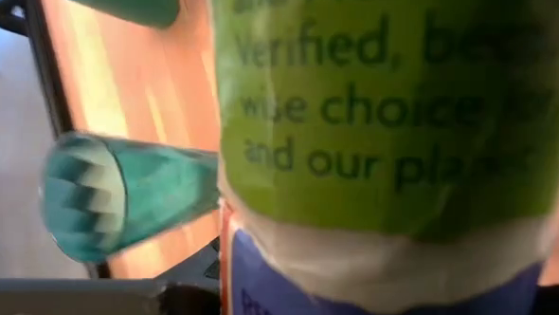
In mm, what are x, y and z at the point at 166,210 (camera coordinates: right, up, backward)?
(-81, -38, -221)

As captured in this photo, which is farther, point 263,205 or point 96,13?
point 96,13

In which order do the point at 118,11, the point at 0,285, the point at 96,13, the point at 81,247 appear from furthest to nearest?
the point at 96,13
the point at 118,11
the point at 81,247
the point at 0,285

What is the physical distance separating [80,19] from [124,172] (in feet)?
1.215

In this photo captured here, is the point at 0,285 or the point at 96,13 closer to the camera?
the point at 0,285

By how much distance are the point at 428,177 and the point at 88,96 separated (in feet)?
1.635

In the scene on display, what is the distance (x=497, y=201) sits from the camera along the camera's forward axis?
0.058m

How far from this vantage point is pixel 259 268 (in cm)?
6.7

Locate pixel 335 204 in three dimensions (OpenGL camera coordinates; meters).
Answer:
(0.011, -0.009, -0.060)

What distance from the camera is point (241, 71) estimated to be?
66mm

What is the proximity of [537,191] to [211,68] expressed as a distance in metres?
0.344

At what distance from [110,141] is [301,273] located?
199mm

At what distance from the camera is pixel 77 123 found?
1.492 feet

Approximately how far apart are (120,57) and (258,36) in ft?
1.404

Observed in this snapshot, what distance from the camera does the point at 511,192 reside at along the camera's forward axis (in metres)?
0.058

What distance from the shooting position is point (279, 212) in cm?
6.5

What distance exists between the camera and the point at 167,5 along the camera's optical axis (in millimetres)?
352

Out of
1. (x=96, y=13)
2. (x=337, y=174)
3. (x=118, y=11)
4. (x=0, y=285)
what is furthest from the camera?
(x=96, y=13)

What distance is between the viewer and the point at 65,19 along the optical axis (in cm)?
46.4

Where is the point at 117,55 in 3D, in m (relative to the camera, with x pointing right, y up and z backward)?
(-0.217, 0.137, -0.421)

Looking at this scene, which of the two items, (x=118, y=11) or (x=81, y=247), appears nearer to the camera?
(x=81, y=247)

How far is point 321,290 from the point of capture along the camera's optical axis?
0.062 m

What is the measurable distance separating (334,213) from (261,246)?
0.059 feet
